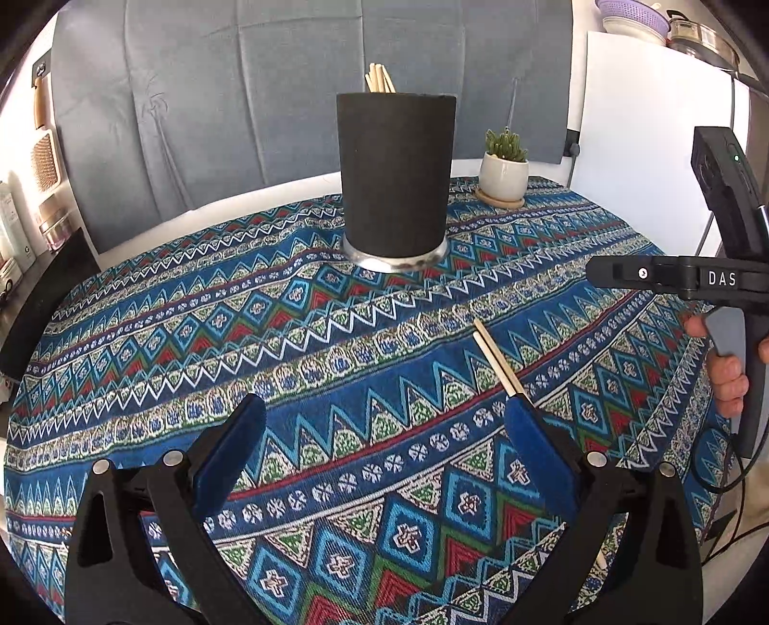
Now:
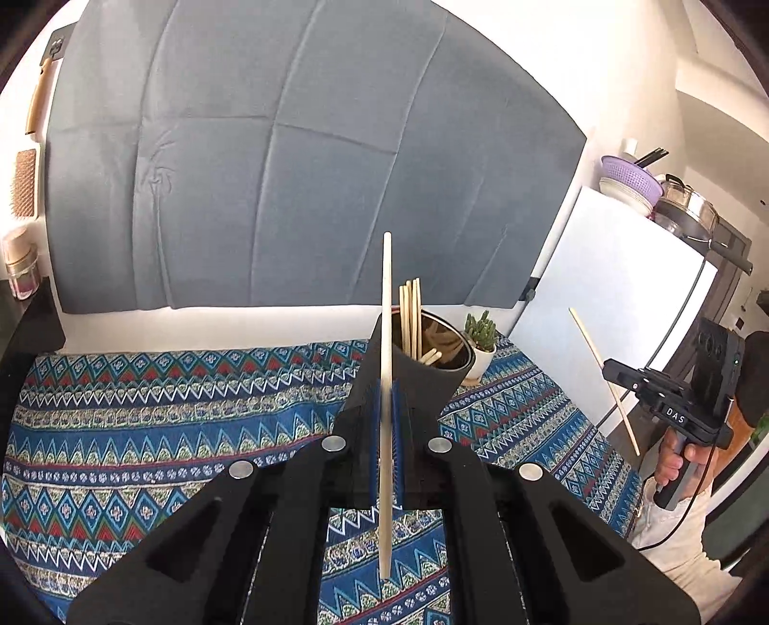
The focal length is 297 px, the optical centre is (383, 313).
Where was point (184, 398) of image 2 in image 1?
[190, 257]
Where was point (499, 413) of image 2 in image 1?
[552, 230]
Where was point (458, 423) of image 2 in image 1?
[498, 234]
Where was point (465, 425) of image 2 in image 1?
[508, 236]
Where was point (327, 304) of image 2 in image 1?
hidden
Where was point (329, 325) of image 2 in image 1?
hidden
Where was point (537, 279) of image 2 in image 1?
[576, 132]
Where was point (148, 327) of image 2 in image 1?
[173, 231]
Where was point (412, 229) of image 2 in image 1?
[407, 79]
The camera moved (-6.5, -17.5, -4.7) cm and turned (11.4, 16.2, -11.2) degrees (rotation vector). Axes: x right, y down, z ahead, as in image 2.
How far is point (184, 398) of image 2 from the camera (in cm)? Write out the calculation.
Match in image 1: (190, 257)
Lens distortion: too large to triangulate
Depth: about 29.7 cm
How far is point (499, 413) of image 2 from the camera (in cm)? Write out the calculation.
Match in image 1: (552, 230)
Lens distortion: too large to triangulate
Depth: about 46.8 cm
